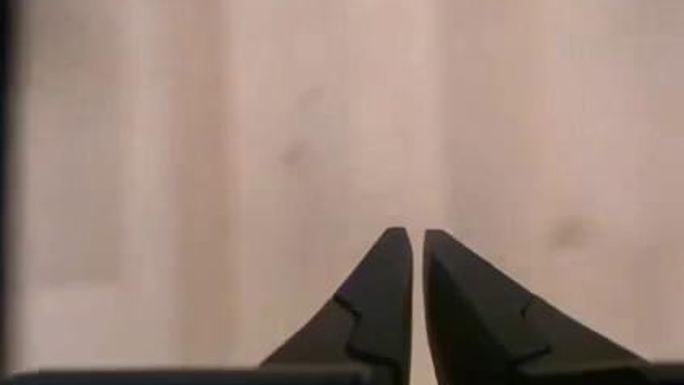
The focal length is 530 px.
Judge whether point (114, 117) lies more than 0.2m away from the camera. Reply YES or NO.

YES

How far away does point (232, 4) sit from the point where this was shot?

I'd say 0.236m.

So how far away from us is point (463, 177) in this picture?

It's 0.227m away.

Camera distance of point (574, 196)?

I'd estimate 0.223m.

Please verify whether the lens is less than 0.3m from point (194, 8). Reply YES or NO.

YES

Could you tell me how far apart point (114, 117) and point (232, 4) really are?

About 0.073m, straight-line.

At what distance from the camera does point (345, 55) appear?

About 0.232m.

